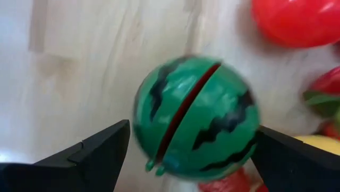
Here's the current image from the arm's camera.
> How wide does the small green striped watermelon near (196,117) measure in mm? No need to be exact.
About 57 millimetres.
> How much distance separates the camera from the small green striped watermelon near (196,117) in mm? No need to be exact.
About 68 millimetres.
